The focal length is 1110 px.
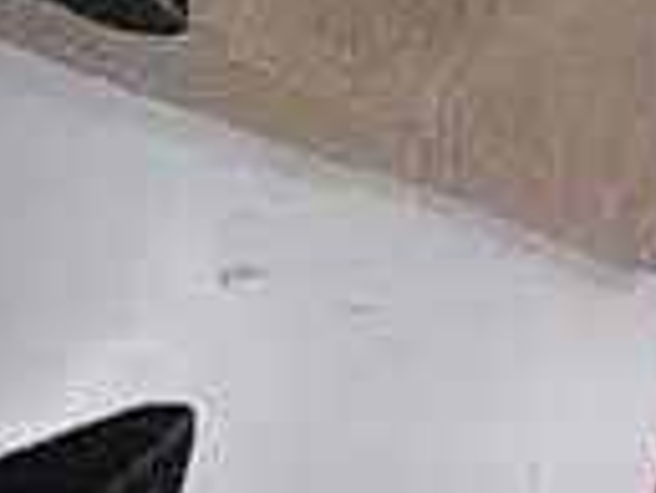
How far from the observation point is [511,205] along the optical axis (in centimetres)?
35.9

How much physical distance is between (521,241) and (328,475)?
106mm

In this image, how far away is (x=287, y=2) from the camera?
0.885 feet

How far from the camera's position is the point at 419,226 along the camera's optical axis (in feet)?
1.09

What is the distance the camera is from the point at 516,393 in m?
0.40

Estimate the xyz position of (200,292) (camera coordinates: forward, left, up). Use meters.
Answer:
(0.276, 0.028, -0.011)

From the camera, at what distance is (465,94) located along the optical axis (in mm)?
325

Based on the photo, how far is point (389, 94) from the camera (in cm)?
30.3

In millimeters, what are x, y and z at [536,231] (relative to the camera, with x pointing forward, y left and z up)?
(381, -73, 5)

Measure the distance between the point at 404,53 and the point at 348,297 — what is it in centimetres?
7.0

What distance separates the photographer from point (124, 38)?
24.0 cm

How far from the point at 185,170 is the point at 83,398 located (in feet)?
0.18

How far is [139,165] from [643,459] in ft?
1.10

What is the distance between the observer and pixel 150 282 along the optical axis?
0.867ft

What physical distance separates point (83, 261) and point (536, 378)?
8.20 inches

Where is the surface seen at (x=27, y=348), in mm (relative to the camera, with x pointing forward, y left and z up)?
(245, 59, -20)

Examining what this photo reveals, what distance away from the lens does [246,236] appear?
28.2 centimetres
